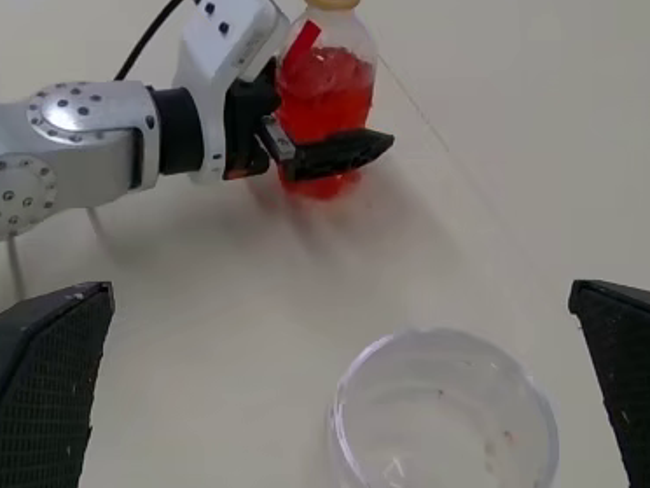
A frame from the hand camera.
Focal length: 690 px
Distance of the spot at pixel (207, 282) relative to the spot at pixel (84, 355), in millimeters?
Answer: 330
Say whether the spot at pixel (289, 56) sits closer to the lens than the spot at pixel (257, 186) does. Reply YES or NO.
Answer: YES
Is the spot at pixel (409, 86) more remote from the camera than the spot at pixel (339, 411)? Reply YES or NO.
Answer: YES
